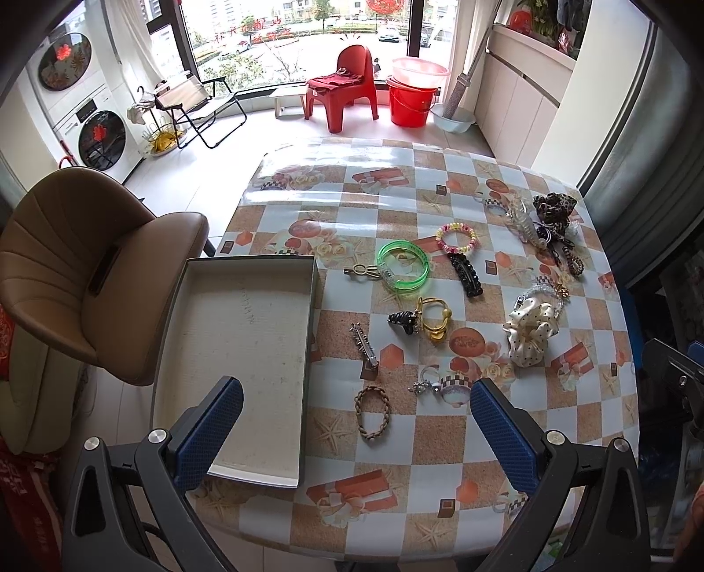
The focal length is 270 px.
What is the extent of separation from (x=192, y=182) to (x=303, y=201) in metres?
1.411

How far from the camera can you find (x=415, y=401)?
30.6 centimetres

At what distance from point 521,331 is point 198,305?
461 millimetres

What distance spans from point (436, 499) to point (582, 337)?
34.2cm

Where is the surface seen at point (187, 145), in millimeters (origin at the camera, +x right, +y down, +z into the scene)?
(-1323, -1222, 1580)

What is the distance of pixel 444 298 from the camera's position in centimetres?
36.6

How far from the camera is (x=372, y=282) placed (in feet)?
1.246

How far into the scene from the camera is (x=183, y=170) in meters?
1.429

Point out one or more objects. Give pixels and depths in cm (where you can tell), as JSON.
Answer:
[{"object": "gold hair tie", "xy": [435, 319]}, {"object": "black clip", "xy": [465, 273], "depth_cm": 37.6}, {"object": "cream dotted scrunchie", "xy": [529, 331], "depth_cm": 31.0}, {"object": "red chair", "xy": [342, 92], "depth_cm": 127.7}, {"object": "silver clip", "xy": [364, 344], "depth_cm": 33.2}, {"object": "beaded bracelet", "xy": [456, 237]}]

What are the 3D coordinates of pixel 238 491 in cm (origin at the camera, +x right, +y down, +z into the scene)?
(-14.4, 23.4, 24.9)

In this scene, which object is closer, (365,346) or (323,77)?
(365,346)

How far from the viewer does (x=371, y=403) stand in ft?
1.008

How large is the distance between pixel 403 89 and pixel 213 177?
4.174ft

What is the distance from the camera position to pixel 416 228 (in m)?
0.422

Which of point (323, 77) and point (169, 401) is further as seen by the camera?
point (323, 77)

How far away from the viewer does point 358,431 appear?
0.959 feet

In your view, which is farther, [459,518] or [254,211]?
[254,211]

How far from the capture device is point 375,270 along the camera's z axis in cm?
38.7
